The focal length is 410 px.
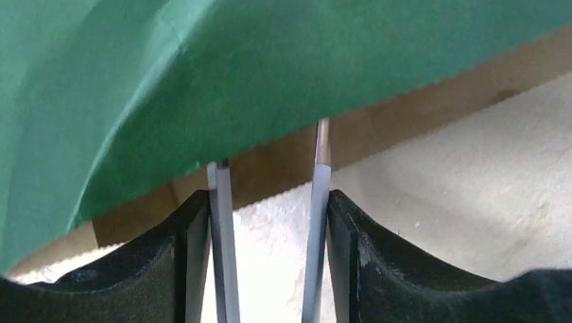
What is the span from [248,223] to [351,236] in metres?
0.114

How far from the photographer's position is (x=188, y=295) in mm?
102

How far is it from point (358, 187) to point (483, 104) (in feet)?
0.202

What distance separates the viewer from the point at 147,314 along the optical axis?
0.070 m

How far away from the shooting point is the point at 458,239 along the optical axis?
0.570 feet

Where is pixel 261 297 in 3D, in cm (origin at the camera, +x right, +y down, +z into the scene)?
(-1.3, 7.1, 21.2)

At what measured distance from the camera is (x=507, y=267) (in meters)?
0.168

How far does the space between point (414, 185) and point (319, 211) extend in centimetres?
5.5

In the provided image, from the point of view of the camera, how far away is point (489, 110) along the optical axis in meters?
0.163

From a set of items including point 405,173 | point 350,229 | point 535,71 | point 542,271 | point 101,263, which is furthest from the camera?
point 405,173

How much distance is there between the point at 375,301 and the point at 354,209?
0.150 ft

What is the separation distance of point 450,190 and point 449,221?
1.3 centimetres

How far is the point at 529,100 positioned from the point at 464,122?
0.024 meters

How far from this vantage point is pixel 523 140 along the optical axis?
0.160m

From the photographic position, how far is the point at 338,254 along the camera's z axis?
119 millimetres

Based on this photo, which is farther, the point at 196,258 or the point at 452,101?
the point at 452,101

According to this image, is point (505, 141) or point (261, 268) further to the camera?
point (261, 268)

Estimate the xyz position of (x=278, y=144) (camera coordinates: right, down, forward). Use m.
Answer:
(-0.004, -0.008, 0.197)

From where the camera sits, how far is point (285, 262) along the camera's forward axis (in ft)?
0.671

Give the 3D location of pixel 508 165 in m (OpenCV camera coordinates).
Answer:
(0.088, 0.002, 0.163)

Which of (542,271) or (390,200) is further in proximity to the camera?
(390,200)

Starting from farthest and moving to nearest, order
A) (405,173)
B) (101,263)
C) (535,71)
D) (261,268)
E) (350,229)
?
(261,268), (405,173), (535,71), (350,229), (101,263)

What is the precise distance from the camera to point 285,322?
0.686ft
